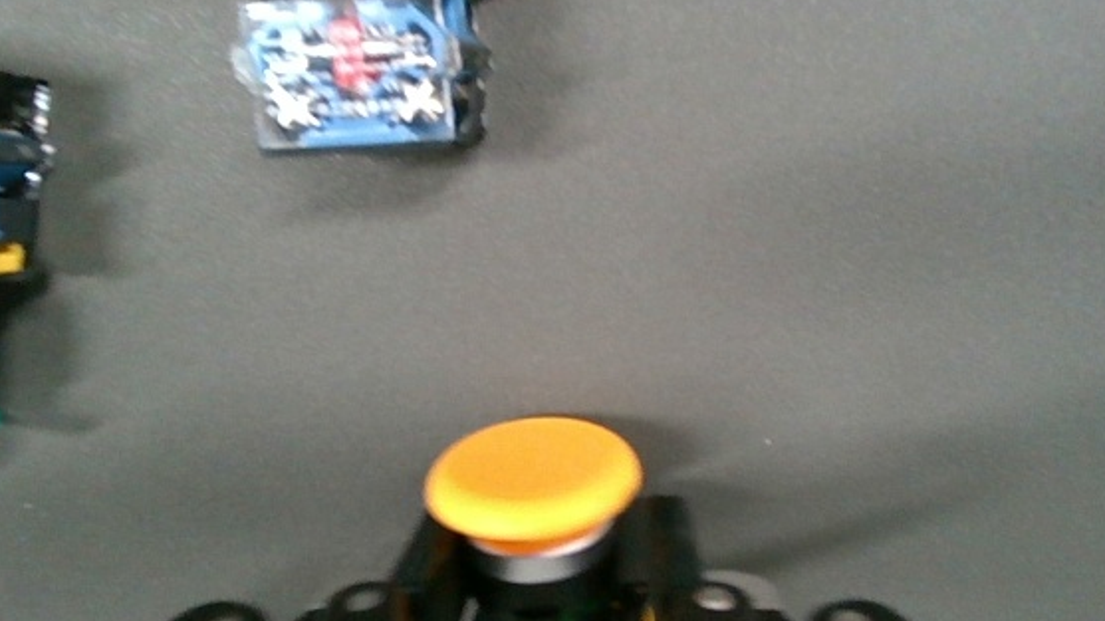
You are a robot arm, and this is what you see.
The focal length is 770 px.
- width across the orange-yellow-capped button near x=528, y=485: 0.04 meters
